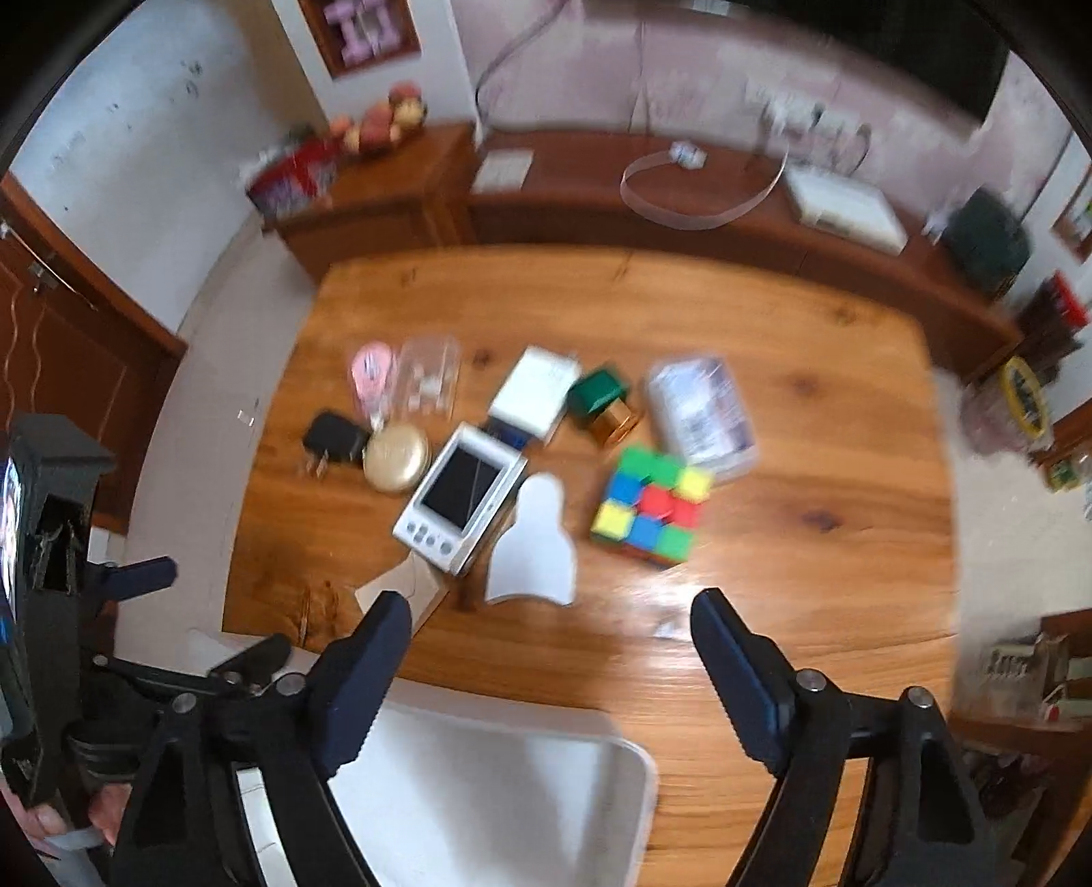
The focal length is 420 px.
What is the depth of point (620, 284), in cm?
33.1
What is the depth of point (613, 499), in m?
0.225
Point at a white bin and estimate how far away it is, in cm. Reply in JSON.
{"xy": [492, 797], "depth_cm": 22.5}
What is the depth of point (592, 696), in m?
0.244
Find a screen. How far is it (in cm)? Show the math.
Location: (459, 506)
Endpoints: (441, 516), (480, 458)
Size in the image = sqrt((480 - 441)^2 + (516 - 458)^2) = 70 px
Real size: about 4.5 cm
Depth = focal length * real size / size in the image = 420 * 4.5 / 70 = 27.0 cm
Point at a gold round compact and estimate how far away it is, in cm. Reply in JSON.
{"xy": [397, 456], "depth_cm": 28.4}
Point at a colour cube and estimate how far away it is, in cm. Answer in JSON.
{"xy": [650, 506], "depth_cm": 22.3}
